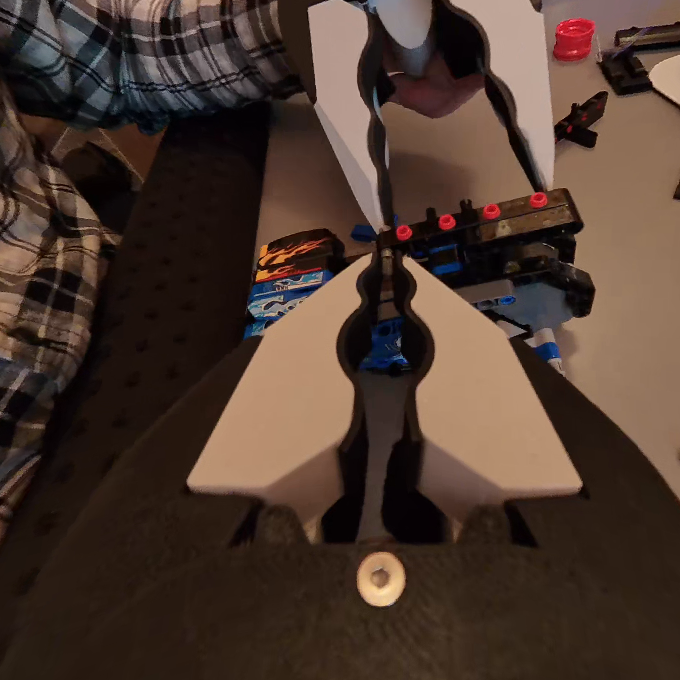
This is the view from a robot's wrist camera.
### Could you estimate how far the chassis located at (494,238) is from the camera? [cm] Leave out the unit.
13.2

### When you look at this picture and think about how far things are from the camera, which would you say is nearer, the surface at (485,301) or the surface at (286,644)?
surface at (286,644)

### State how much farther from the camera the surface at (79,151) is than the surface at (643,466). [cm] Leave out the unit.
50.3

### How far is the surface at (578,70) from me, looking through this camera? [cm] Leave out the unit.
29.4

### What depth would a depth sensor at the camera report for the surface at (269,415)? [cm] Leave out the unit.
7.9

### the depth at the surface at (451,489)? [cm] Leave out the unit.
7.1

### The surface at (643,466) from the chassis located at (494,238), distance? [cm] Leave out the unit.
8.9

